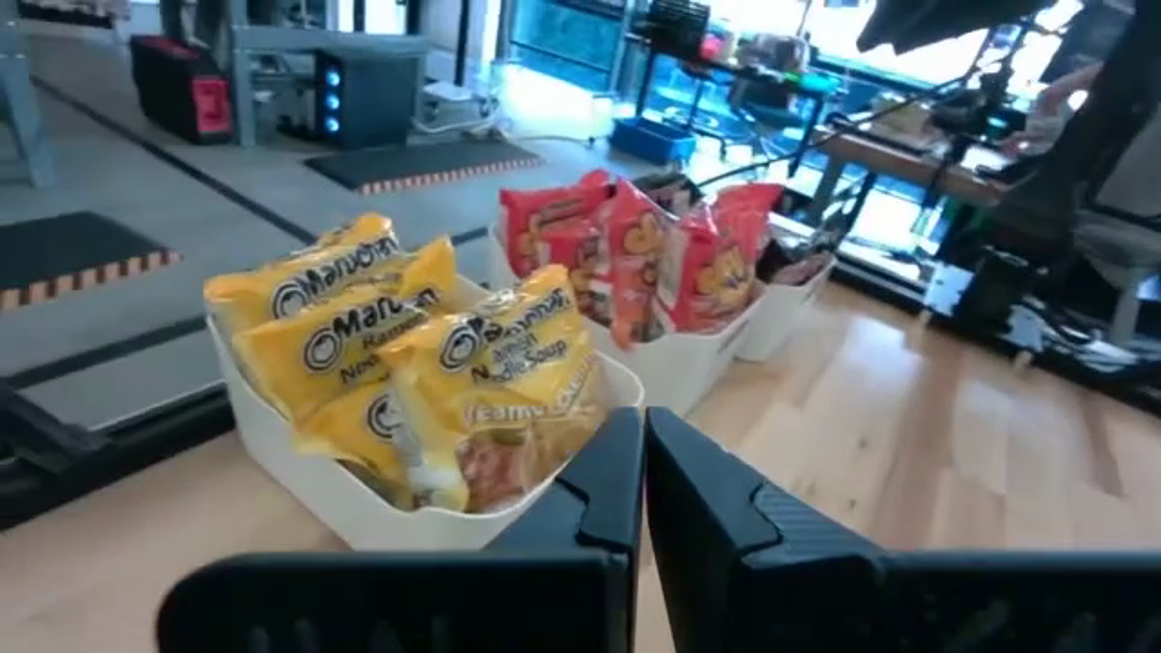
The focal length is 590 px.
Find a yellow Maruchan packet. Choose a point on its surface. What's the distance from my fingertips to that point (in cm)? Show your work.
Where the fingertips would meet: pixel (640, 434), depth ≈ 11.0 cm
Yellow Maruchan packet: pixel (309, 360), depth ≈ 25.7 cm
Forward = object depth − fingertip depth = 25.7 − 11.0 = 14.7 cm
Right of the fingertips ≈ -13.2 cm
Down from the fingertips ≈ -0.7 cm
Total distance = √(forward² + right² + down²) = √(14.7² + (-13.2)² + (-0.7)²) = 19.8 cm
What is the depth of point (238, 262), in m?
2.154
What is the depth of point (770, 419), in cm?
45.7
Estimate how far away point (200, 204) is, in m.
2.502
